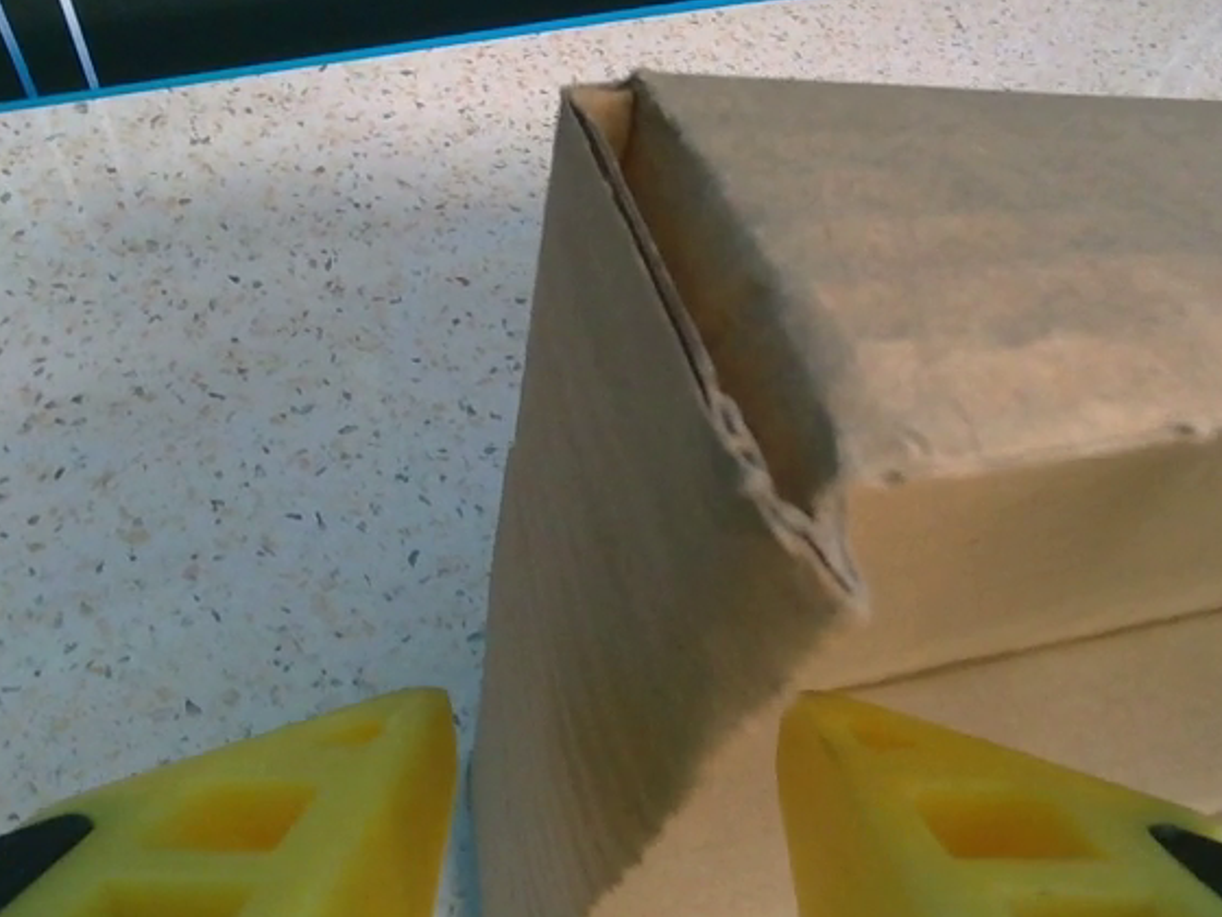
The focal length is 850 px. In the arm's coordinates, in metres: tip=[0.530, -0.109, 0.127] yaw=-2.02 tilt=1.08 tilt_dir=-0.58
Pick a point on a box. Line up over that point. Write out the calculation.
Box: at (913, 411)
Spot straight below the gripper: (615, 734)
Gap right in the image ≈ 0.006 m
Gap up in the image ≈ 0.008 m
Image right, in the arm's axes = (cos(yaw), sin(yaw)) = (cos(-2.02), sin(-2.02)) = (-0.434, -0.901)
Image up, in the arm's axes = (-sin(yaw), cos(yaw)) = (0.901, -0.434)
Move = gap right × image right + gap up × image up = 0.006 × (-0.434, -0.901) + 0.008 × (0.901, -0.434) = (0.005, -0.009) m
Goal = tip + move = (0.530, -0.109) + (0.005, -0.009) = (0.535, -0.118) m
Distance to move = √(0.005² + (-0.009)²) = 0.010 m
Already lined up (within 0.02 m)? 0.010 < 0.02, so yes
